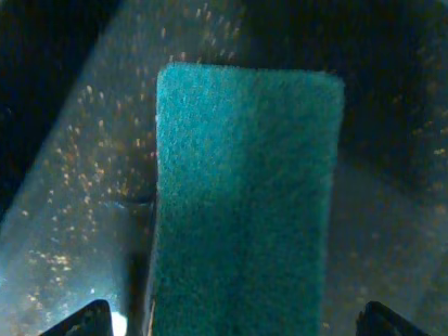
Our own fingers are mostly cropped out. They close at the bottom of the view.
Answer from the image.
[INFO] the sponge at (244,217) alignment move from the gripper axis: right by 0.1 in, then up by 0.9 in
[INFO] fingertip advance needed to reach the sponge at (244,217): 0.6 in
